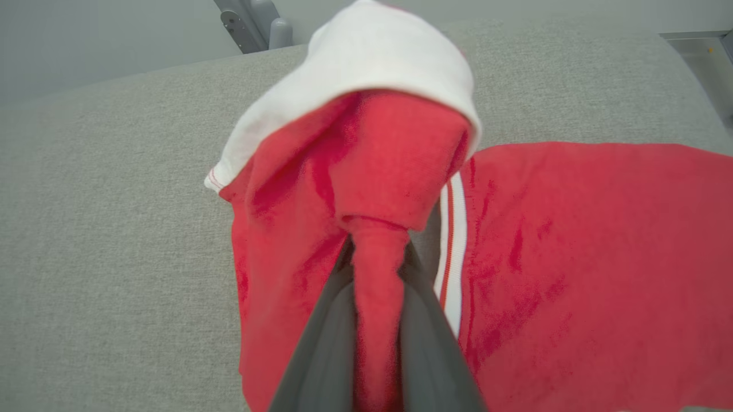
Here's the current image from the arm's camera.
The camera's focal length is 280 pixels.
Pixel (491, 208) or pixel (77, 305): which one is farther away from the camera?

pixel (77, 305)

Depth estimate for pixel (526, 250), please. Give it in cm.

15.5 cm

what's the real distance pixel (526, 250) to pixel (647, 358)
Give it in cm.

7.3 cm

